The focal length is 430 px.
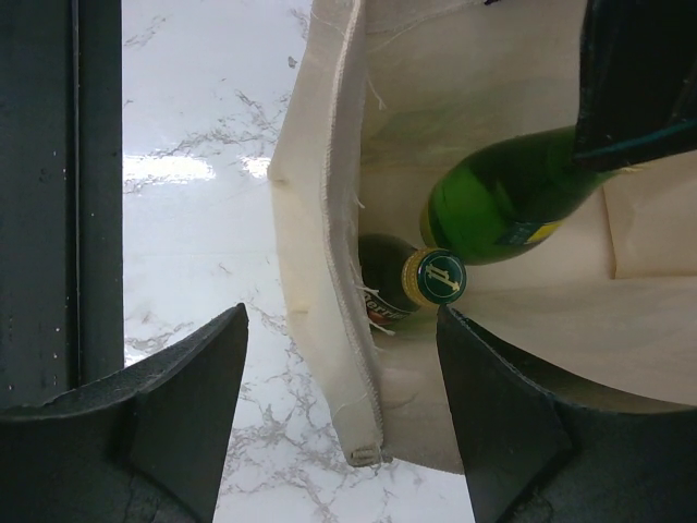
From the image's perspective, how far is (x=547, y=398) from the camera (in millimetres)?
73

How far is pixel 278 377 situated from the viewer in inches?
14.09

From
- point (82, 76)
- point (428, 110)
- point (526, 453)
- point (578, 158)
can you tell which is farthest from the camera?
point (82, 76)

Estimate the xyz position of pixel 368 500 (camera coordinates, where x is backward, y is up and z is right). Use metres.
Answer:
(-0.368, -0.207, 0.019)

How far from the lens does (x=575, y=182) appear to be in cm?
17.6

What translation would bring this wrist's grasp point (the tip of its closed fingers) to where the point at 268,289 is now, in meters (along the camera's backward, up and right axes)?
(-0.211, -0.002, -0.064)

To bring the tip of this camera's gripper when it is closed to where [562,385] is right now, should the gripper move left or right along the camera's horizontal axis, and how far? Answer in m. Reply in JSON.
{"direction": "right", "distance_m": 0.044}

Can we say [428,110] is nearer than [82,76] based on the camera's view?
Yes

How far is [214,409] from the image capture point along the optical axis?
0.112 meters

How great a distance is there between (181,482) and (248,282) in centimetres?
27.2

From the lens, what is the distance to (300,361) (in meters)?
0.362

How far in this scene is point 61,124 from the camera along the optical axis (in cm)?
33.2

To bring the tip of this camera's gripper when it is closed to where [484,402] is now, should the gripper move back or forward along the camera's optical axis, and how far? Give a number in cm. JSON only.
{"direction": "back", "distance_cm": 4.9}

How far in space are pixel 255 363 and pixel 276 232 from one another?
110mm

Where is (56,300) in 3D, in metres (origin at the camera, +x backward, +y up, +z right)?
(-0.325, -0.029, -0.224)

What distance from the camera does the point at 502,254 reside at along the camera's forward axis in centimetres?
23.6

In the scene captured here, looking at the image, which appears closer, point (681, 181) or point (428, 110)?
point (428, 110)

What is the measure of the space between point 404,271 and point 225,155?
227mm

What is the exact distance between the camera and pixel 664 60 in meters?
0.099

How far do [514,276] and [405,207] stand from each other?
0.130 meters

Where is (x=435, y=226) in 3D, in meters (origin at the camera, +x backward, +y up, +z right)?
(-0.262, 0.022, 0.054)

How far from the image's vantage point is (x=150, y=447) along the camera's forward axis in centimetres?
7.7

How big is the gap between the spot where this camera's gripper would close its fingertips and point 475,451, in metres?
0.060

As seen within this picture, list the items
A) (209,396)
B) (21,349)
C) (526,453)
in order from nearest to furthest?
(526,453) → (209,396) → (21,349)

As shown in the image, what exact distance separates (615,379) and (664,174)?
0.731 ft

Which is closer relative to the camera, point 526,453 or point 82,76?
point 526,453

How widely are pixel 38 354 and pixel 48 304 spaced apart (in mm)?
38
